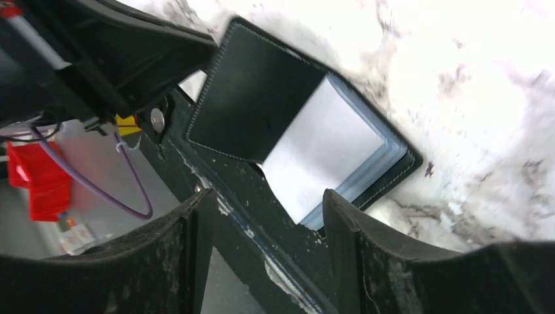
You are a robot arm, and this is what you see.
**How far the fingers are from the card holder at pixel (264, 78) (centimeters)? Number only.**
7.9

